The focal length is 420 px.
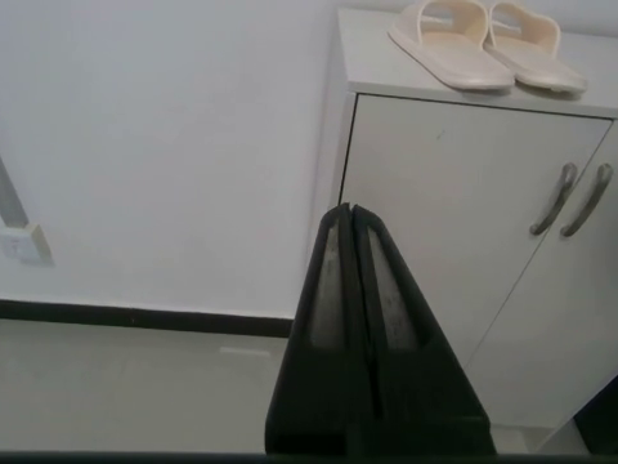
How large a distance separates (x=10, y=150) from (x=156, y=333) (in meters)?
0.535

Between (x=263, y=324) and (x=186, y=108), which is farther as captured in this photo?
(x=263, y=324)

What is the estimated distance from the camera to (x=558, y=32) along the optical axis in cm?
48.2

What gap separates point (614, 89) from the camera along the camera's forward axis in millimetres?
466

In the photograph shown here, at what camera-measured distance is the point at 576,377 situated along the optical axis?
0.749 m

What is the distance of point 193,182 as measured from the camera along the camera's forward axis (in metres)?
0.822

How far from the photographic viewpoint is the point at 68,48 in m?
0.672

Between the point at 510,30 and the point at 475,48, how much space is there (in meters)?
0.077

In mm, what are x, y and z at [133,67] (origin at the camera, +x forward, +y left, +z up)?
(691, 292, 272)

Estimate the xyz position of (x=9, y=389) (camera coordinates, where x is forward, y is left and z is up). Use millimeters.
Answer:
(945, 685, -361)

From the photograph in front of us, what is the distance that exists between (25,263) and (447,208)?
36.99 inches

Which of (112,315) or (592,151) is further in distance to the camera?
(112,315)

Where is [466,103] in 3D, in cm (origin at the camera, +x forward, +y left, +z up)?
(41.5, -15.8, 12.9)

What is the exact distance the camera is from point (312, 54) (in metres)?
0.677

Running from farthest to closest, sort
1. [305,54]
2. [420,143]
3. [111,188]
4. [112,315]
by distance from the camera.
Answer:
[112,315] > [111,188] > [305,54] > [420,143]

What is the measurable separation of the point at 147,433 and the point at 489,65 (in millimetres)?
960

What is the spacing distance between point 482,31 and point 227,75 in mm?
408

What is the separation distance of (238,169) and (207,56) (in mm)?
208

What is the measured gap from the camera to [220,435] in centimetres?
93.2

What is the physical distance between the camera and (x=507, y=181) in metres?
0.473

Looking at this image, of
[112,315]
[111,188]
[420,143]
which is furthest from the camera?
[112,315]

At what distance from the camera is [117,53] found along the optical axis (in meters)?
0.678

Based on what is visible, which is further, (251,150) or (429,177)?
(251,150)
